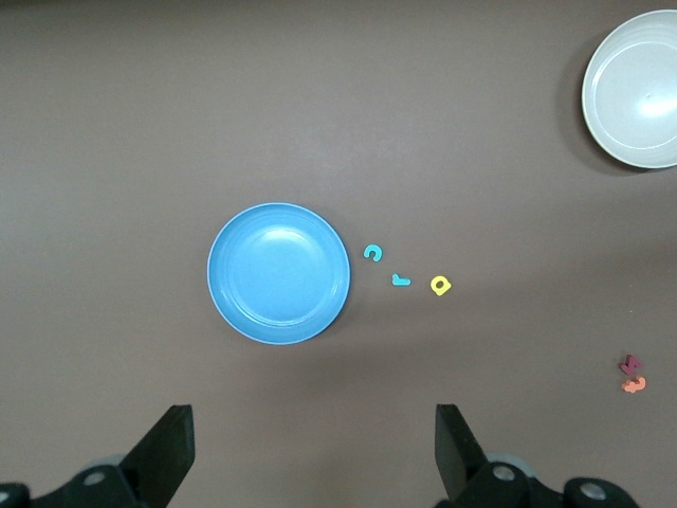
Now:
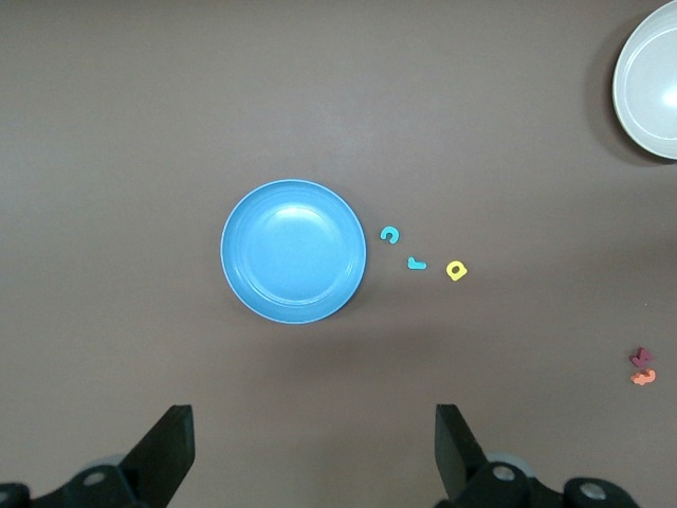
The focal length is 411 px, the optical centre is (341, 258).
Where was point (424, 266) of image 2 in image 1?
[408, 282]
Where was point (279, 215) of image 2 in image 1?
[264, 238]
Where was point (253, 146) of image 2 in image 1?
[236, 172]
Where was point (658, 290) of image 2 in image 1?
[642, 297]
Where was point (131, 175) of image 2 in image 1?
[119, 204]
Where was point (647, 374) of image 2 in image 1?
[638, 381]
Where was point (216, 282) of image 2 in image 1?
[204, 306]
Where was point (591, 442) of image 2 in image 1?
[587, 453]
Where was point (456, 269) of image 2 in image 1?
[440, 284]
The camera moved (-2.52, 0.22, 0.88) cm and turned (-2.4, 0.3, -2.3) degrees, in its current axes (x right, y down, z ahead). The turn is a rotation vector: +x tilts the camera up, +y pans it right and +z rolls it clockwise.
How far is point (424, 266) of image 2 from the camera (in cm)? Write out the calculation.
In image 1: (408, 282)
Lens distortion: small
Without the rotation = (408, 282) rotated by (2.4, -0.3, 2.3) degrees = (405, 267)
Disparity in x = 405 - 424 = -19 px
Pixels from centre = 405 - 341 = 64 px
Depth = (focal length * move right - pixels from centre * move ahead) / disparity = (411 * (-2.52) - 64 * 0.88) / (-19) = (-1035.72 - 56.32) / (-19) = -1092.04 / (-19) = 57.5 cm
